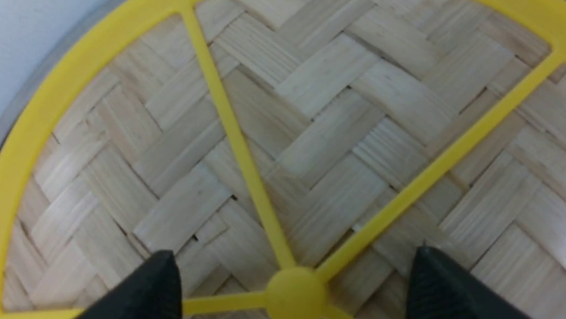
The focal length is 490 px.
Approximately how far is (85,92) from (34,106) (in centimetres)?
1.6

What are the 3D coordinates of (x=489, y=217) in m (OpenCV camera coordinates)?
(0.053, 0.015, 0.126)

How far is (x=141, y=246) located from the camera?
0.450ft

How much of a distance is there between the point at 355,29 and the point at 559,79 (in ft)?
0.189

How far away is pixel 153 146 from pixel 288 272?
5.5cm

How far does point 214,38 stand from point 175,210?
0.179 feet

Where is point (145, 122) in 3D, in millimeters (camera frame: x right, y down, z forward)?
(-41, -11, 148)

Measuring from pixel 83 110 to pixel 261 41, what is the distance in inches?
2.36

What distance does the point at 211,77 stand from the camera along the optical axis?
0.483ft

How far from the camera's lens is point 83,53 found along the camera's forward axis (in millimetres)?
158

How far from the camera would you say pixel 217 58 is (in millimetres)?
151

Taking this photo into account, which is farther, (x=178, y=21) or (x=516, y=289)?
(x=178, y=21)

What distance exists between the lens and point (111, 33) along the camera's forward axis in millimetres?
158

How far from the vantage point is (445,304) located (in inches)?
3.79

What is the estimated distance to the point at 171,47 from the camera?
0.155m

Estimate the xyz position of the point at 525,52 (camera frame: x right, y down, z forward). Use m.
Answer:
(0.068, -0.030, 0.139)

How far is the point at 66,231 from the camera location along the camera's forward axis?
0.470 feet

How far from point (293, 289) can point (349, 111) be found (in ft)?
0.168

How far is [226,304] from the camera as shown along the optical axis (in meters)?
0.129
